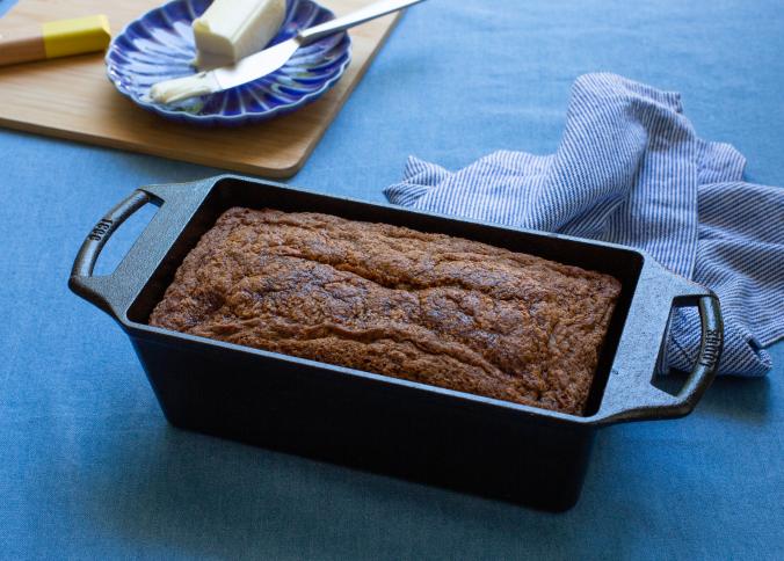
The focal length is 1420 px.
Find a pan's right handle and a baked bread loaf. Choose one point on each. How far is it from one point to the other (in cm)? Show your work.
Pan's right handle: pixel (646, 347), depth ≈ 64.4 cm
Baked bread loaf: pixel (397, 305), depth ≈ 67.2 cm
Offset in the image plane ≈ 11.5 cm
Depth offset = 67.2 - 64.4 = 2.8 cm
Straight-line distance = √(offset in the image plane² + depth offset²) = √(11.5² + 2.8²) = 11.8 cm
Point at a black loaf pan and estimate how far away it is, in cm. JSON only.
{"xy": [375, 399], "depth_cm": 63.6}
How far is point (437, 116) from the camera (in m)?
0.922
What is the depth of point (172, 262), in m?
0.695
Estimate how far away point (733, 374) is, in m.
0.732
